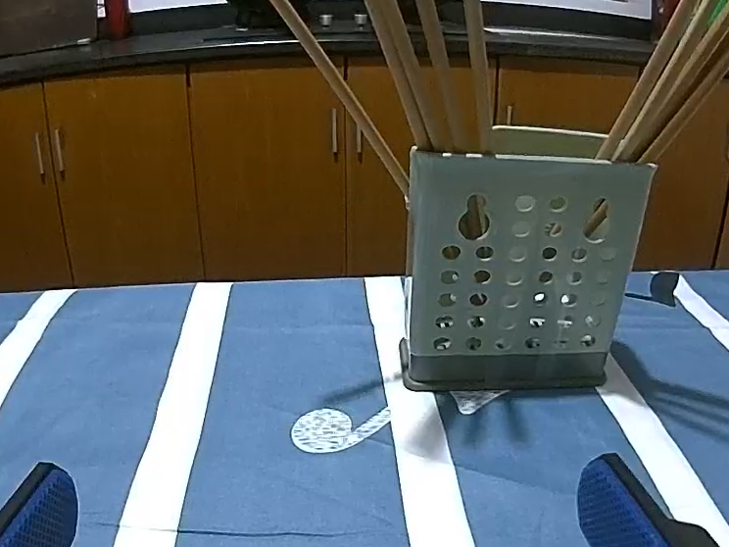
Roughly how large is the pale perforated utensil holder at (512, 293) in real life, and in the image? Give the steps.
True size: about 15.7 cm
Edge pixels: (522, 389), (534, 128)
Size in pixels = sqrt((534 - 522)^2 + (389 - 128)^2) = 261 px
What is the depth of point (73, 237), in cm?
152.7
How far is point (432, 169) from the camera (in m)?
0.288
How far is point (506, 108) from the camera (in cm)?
143.8
